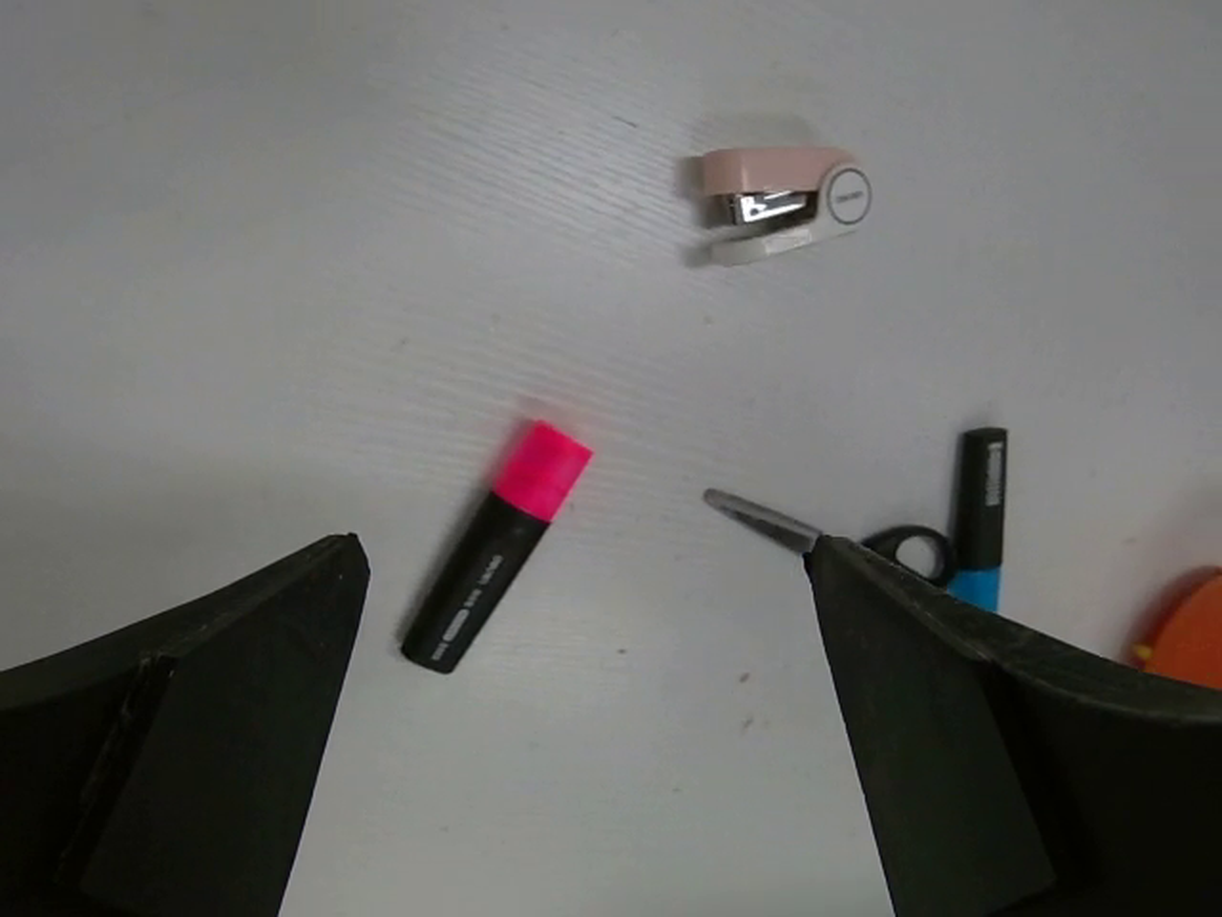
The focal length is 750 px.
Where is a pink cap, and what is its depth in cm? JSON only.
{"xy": [548, 459], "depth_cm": 27.9}
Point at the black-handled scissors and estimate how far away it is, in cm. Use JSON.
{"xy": [778, 526], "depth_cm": 34.4}
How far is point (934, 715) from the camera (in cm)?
9.5
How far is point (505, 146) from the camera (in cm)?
25.8
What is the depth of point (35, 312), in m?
0.22
